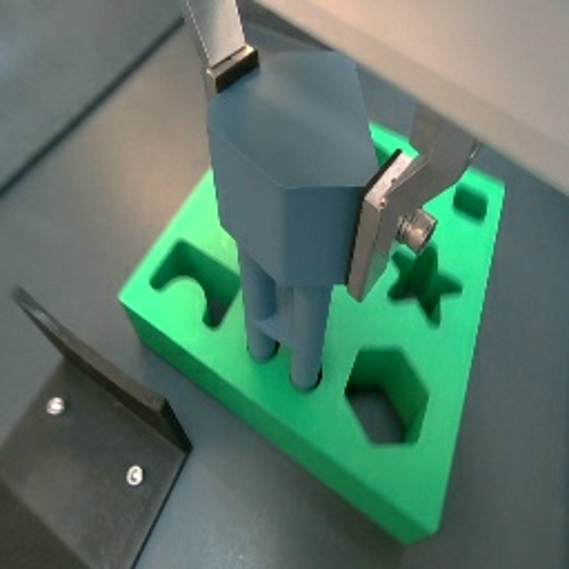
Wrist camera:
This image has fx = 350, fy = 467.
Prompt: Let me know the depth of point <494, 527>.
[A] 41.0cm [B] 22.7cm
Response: B

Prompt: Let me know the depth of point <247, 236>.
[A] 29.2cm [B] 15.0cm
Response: B

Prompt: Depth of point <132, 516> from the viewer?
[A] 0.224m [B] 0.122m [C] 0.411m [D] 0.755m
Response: A

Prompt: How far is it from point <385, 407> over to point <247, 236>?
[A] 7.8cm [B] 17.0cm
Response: B

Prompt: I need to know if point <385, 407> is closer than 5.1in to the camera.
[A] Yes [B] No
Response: B

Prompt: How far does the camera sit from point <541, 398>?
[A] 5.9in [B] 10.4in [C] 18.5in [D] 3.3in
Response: B

